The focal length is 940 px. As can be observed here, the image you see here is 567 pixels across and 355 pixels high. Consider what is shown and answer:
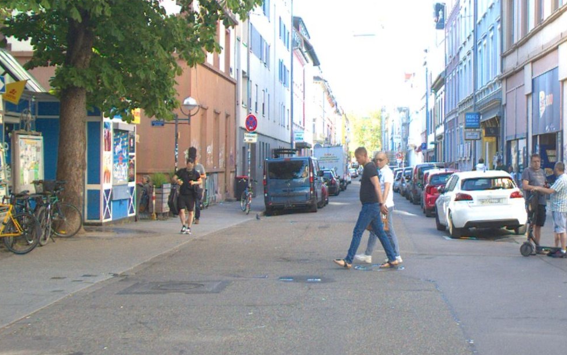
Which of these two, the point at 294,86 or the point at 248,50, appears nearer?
the point at 248,50

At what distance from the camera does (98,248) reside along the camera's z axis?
1764 cm

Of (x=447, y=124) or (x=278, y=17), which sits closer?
(x=278, y=17)

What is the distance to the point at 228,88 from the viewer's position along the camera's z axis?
4049 centimetres

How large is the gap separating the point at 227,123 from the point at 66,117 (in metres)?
20.9

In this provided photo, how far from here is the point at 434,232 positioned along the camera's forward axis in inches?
898

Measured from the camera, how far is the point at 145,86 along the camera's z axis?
2185 cm

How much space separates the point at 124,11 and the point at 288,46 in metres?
53.6

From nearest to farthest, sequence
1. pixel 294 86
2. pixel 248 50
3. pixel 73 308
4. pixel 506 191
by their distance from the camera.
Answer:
pixel 73 308
pixel 506 191
pixel 248 50
pixel 294 86

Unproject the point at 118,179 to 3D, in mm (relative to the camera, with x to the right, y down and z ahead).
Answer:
(-4139, 58, 24270)

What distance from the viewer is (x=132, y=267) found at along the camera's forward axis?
14933mm

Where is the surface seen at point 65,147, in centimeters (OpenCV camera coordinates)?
(-463, -60, 2065)

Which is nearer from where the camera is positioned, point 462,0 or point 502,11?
point 502,11

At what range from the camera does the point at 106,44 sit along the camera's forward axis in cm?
2125

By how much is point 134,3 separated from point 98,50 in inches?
77.1

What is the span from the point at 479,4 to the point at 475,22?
122 cm

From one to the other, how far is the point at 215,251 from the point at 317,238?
11.6 feet

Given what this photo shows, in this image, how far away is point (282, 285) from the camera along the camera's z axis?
40.1ft

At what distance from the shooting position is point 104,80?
19.9m

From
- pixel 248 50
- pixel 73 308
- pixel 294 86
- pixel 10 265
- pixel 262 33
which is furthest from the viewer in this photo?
pixel 294 86

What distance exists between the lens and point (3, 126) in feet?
69.4

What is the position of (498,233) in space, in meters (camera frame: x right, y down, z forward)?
(5.17, 1.29, 22.16)

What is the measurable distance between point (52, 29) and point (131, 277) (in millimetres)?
9464
